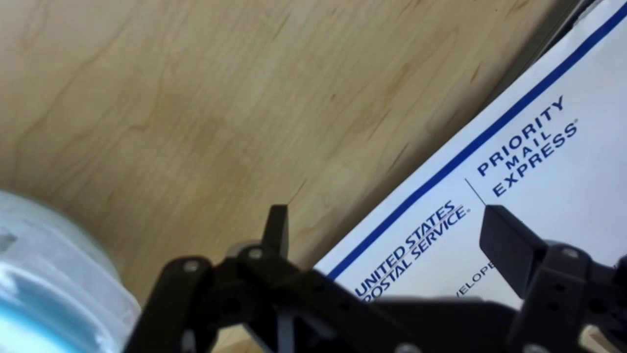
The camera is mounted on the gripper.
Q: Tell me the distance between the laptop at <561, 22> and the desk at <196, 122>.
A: ~8.0 inches
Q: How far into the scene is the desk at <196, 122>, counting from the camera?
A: That's 6.9 inches.
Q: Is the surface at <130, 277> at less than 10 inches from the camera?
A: yep
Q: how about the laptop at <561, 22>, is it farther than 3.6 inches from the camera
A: yep
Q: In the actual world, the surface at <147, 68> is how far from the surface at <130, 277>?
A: Around 4.6 inches, point to point.
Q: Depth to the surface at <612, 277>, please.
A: It's roughly 4.4 inches from the lens.
